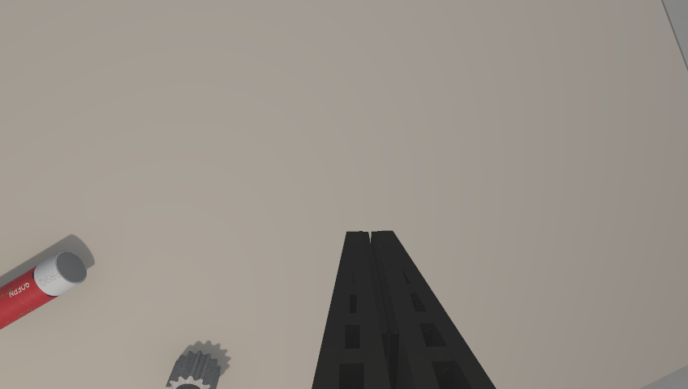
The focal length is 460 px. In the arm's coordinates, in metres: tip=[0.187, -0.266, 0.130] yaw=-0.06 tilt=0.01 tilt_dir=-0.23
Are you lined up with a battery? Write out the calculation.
Battery: at (40, 285)
Going straight down, the gripper lands at: (343, 131)
Offset right in the picture ≈ -0.168 m
Offset up in the picture ≈ -0.079 m
Picture right, in the arm's axes = (cos(yaw), sin(yaw)) = (cos(-0.06), sin(-0.06)) = (0.998, -0.060)
Picture up, in the arm's axes = (-sin(yaw), cos(yaw)) = (0.060, 0.998)
Move = offset right × picture right + offset up × picture up = -0.168 × (0.998, -0.060) + (-0.079) × (0.060, 0.998) = (-0.172, -0.069) m
Goal = tip + move = (0.187, -0.266) + (-0.172, -0.069) = (0.015, -0.335) m
Distance to move = √((-0.172)² + (-0.069)²) = 0.185 m
Lined up (within 0.02 m)? 0.185 ≥ 0.02, so no
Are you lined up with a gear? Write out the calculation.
Gear: at (194, 372)
Going straight down, the gripper lands at: (343, 131)
Offset right in the picture ≈ -0.093 m
Offset up in the picture ≈ -0.145 m
Picture right, in the arm's axes = (cos(yaw), sin(yaw)) = (cos(-0.06), sin(-0.06)) = (0.998, -0.060)
Picture up, in the arm's axes = (-sin(yaw), cos(yaw)) = (0.060, 0.998)
Move = offset right × picture right + offset up × picture up = -0.093 × (0.998, -0.060) + (-0.145) × (0.060, 0.998) = (-0.102, -0.139) m
Goal = tip + move = (0.187, -0.266) + (-0.102, -0.139) = (0.085, -0.405) m
Distance to move = √((-0.102)² + (-0.139)²) = 0.172 m
Lined up (within 0.02 m)? 0.172 ≥ 0.02, so no
